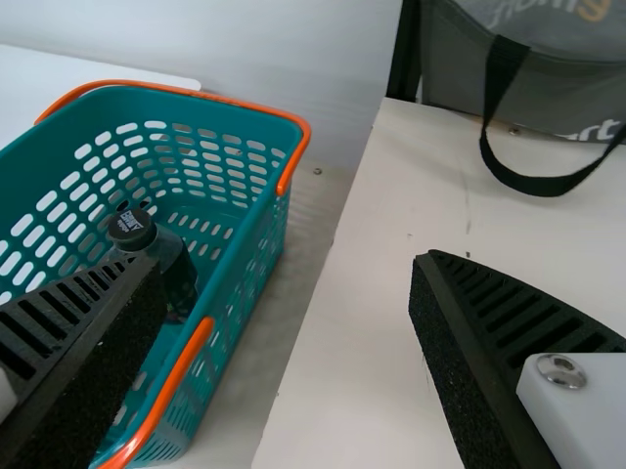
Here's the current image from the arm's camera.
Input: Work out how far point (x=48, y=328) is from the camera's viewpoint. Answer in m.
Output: It's about 0.084 m away.
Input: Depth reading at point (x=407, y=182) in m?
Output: Roughly 0.421 m.
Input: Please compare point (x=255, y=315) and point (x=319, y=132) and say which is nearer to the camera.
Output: Point (x=255, y=315), it seems.
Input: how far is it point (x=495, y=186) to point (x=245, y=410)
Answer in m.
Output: That's roughly 0.367 m.
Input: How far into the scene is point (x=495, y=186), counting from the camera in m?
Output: Roughly 0.417 m.
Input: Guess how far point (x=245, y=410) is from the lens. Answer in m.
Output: Estimated at 0.410 m.
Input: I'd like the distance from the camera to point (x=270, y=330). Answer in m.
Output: I'd estimate 0.465 m.
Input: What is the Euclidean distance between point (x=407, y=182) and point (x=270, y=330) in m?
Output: About 0.239 m, straight-line.
